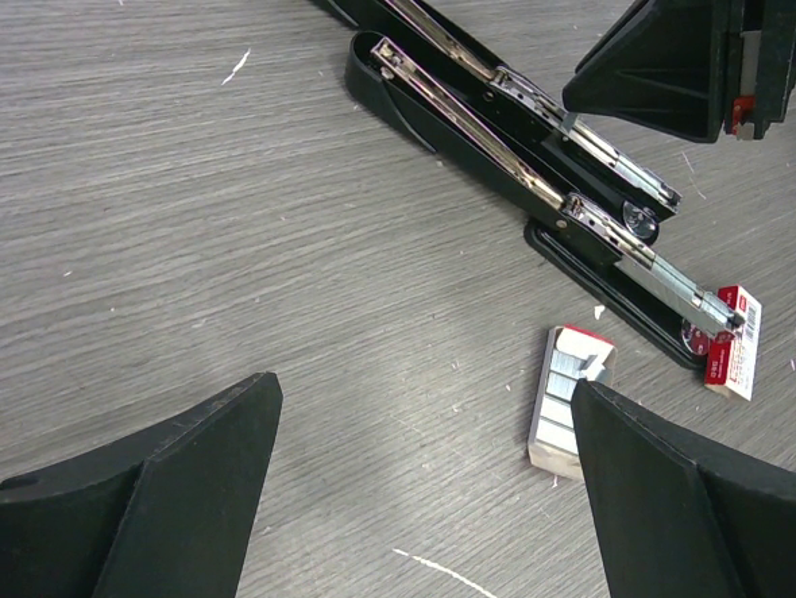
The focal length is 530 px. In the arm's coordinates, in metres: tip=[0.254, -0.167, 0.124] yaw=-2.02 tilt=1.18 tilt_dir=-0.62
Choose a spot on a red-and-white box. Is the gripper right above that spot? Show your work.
Red-and-white box: pixel (730, 377)
Where the gripper would land: (332, 416)
Offset right in the image ≈ 0.246 m
Offset up in the image ≈ 0.034 m
Image right, in the arm's axes = (cos(yaw), sin(yaw)) = (cos(-2.02), sin(-2.02)) = (-0.434, -0.901)
Image up, in the arm's axes = (-sin(yaw), cos(yaw)) = (0.901, -0.434)
Move = offset right × image right + offset up × image up = 0.246 × (-0.434, -0.901) + 0.034 × (0.901, -0.434) = (-0.076, -0.236) m
Target = tip + move = (0.254, -0.167) + (-0.076, -0.236) = (0.178, -0.403) m
Length of the move = √((-0.076)² + (-0.236)²) = 0.248 m
Lined up (within 0.02 m)? 0.248 ≥ 0.02, so no
